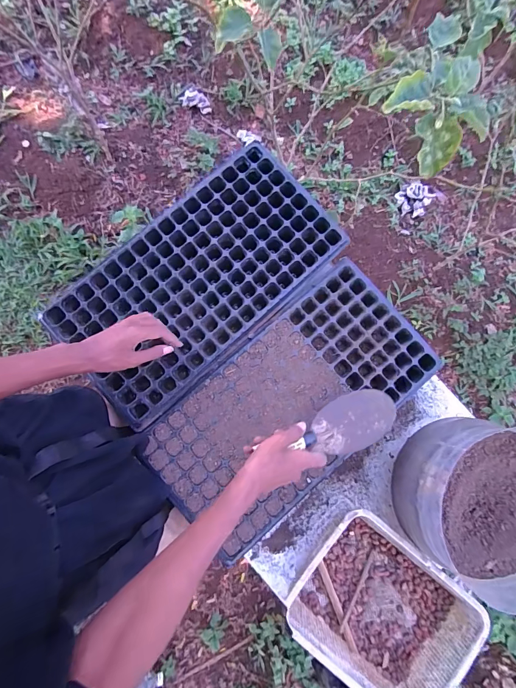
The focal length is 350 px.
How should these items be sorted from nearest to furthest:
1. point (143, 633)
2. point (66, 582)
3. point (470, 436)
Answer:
point (143, 633)
point (66, 582)
point (470, 436)

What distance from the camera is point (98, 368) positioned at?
0.513 meters

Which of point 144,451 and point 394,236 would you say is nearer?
point 144,451

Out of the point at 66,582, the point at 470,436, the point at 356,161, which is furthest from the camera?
the point at 356,161

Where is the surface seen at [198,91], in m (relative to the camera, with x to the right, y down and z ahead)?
(-0.276, -1.164, 1.624)

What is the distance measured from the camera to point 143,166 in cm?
146.0

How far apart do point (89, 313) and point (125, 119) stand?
1.424 metres

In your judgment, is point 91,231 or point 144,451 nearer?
point 144,451

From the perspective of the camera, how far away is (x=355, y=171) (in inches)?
64.68

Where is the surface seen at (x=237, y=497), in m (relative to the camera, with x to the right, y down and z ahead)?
(-0.025, 0.186, 0.428)

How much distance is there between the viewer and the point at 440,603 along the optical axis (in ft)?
2.052

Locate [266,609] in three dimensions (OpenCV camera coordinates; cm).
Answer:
(3.1, 92.8, 123.3)

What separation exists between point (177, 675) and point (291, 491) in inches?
42.18

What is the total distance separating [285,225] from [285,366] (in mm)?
268

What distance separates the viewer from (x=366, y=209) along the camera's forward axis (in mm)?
1569

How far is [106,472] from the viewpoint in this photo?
1.542 feet

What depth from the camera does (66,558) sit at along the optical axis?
15.41 inches

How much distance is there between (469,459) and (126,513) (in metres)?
0.513

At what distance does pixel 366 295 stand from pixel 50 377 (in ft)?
1.771

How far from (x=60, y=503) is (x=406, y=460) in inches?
19.93

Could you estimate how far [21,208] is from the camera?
1455mm

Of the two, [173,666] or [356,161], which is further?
[356,161]

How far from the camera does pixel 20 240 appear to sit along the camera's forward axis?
144.0 cm
